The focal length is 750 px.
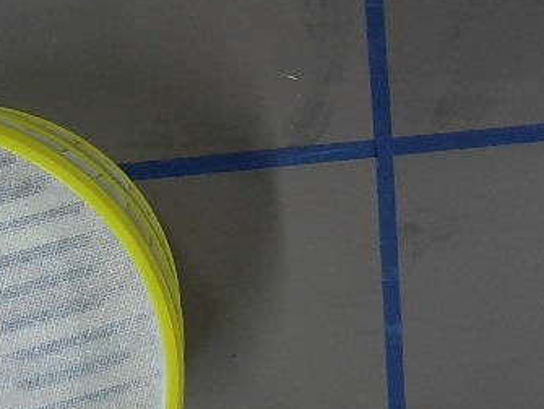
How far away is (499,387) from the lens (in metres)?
0.442

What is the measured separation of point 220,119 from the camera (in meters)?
0.402

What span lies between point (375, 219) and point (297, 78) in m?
0.089

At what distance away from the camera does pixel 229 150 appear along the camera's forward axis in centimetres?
40.5

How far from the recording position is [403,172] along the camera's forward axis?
418mm

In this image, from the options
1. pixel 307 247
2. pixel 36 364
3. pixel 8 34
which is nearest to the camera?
pixel 36 364

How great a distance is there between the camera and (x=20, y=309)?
1.041ft

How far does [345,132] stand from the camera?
0.411m

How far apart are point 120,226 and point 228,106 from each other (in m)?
0.139

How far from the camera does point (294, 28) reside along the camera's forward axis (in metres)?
0.401

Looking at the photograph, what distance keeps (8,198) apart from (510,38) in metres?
0.277

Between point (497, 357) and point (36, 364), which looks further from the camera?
point (497, 357)

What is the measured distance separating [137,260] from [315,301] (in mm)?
159

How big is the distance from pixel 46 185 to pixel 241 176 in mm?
126

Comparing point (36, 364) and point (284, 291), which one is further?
point (284, 291)

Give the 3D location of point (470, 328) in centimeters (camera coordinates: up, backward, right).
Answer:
(-7.1, -43.5, 11.3)

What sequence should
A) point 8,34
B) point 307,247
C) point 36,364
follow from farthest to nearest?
point 307,247 → point 8,34 → point 36,364

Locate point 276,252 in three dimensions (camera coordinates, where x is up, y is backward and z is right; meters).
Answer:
(-0.027, -0.416, 0.003)

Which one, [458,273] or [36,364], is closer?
[36,364]

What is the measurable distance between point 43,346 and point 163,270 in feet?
0.220

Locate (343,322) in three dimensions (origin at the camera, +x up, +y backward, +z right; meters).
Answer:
(-0.066, -0.425, 0.040)

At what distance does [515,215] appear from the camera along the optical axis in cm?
42.9

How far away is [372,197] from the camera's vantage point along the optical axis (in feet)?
1.372
